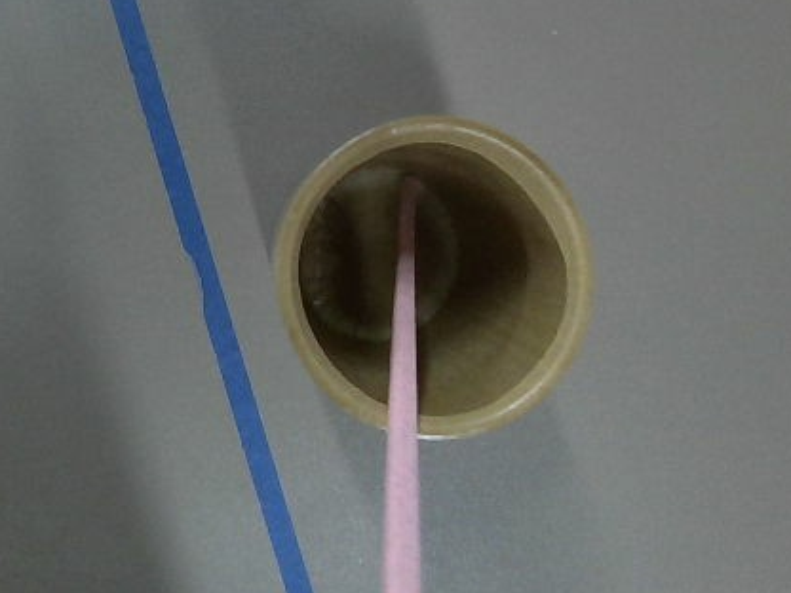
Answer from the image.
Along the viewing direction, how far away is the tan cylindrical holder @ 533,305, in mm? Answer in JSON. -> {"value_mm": 254}
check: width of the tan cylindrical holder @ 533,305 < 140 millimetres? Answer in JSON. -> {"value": true}
